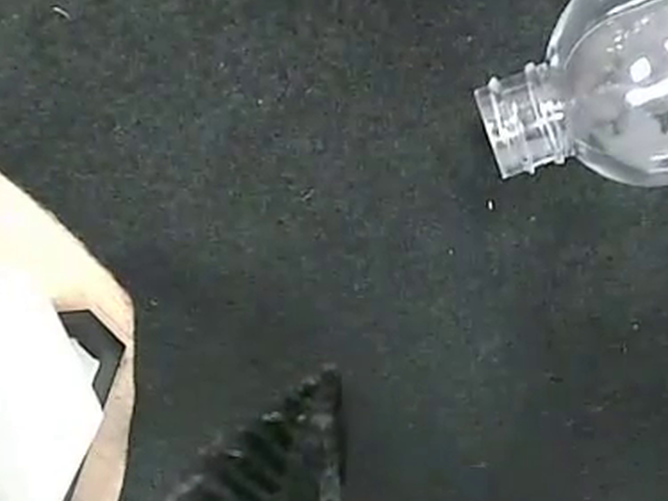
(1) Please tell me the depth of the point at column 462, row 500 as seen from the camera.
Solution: It's roughly 22.0 centimeters from the lens.
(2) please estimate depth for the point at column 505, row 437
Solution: I'd estimate 21.1 centimeters.
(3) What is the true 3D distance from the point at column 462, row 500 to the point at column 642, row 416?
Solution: Roughly 5.4 centimeters in a straight line.
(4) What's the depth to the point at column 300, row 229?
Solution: Around 19.0 centimeters.
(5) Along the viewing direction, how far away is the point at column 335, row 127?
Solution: 18.0 centimeters from the camera.
